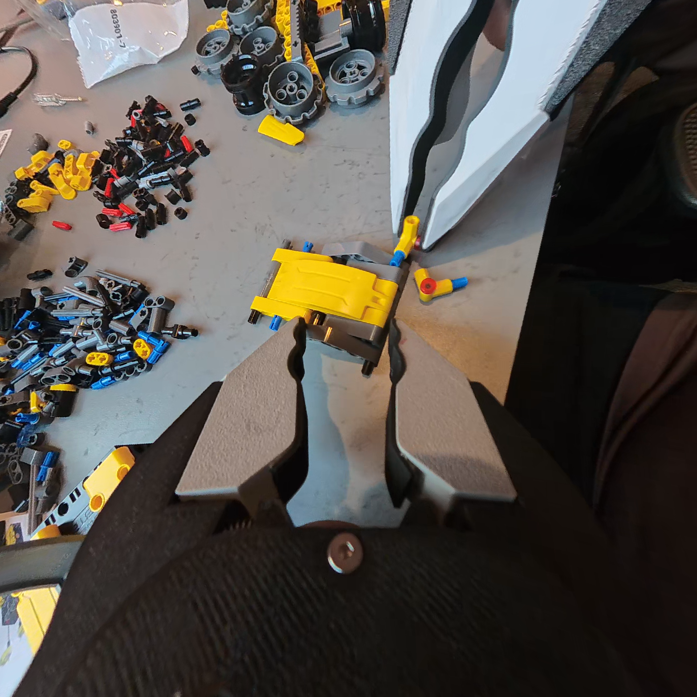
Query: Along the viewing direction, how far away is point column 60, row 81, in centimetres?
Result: I'd estimate 28.8 centimetres.
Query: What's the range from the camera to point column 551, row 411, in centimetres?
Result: 21.3 centimetres from the camera.
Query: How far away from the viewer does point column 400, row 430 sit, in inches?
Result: Around 3.0 inches.
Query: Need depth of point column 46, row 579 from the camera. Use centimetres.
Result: Point column 46, row 579 sits about 11.4 centimetres away.
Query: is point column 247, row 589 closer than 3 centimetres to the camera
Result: no
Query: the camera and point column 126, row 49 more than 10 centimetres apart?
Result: yes
